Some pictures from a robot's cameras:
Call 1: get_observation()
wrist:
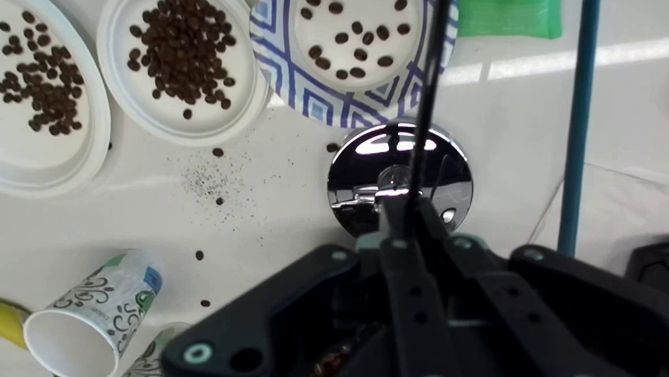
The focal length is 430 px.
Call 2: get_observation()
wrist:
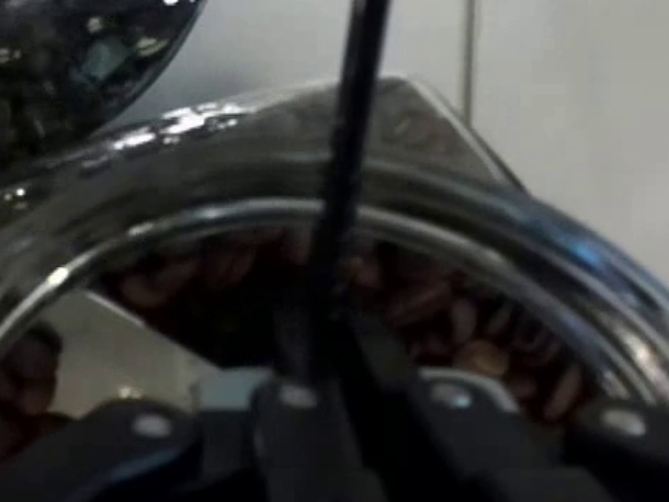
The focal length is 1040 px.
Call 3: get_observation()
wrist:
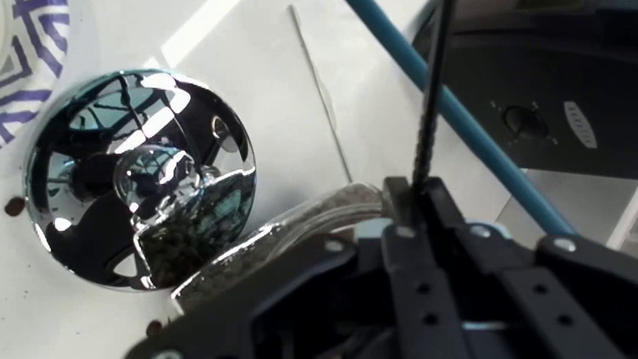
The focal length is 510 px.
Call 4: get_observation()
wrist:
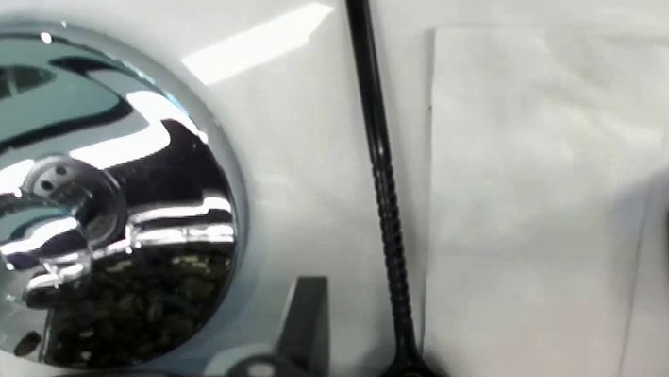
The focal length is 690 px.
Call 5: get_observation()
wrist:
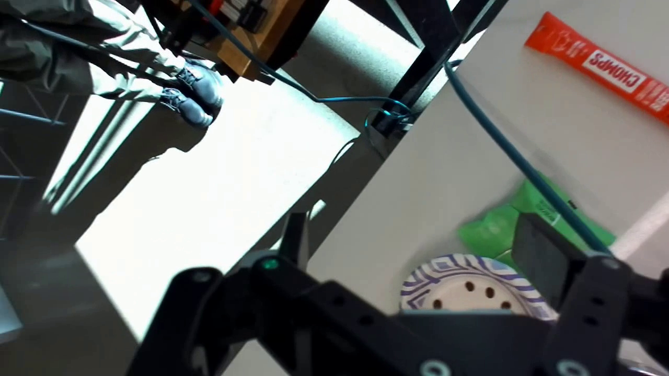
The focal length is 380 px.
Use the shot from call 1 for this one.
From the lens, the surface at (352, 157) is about 37.0 cm away.
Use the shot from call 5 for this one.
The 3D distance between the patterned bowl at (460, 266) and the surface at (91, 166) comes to 221.7 cm.
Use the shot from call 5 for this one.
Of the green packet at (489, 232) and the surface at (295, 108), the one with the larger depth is the surface at (295, 108).
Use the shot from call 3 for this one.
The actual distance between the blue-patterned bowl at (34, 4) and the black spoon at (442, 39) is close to 19.8 cm.
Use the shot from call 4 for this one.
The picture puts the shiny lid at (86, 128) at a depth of 24.0 cm.
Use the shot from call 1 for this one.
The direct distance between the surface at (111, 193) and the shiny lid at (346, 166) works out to 25.0 cm.
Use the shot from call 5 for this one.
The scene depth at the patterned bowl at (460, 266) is 36.1 cm.
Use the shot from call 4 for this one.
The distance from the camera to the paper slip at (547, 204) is 24.9 cm.
